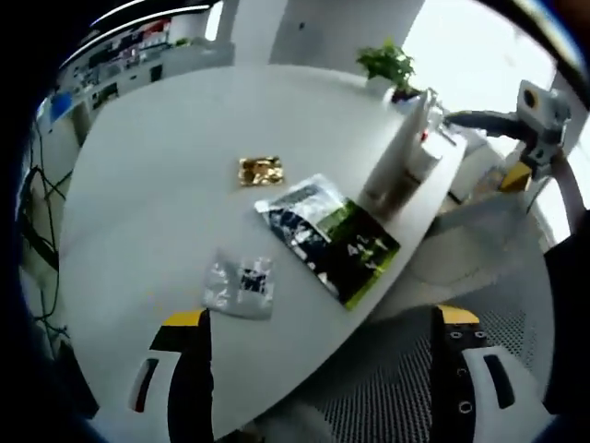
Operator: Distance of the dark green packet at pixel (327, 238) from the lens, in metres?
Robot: 0.220
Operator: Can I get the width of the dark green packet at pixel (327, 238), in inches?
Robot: 5.9
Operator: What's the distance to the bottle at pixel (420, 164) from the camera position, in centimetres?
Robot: 19.1
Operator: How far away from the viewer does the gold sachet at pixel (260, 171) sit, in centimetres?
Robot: 26.1
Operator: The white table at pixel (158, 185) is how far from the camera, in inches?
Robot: 8.0
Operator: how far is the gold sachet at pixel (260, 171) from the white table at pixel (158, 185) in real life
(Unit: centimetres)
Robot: 15.3
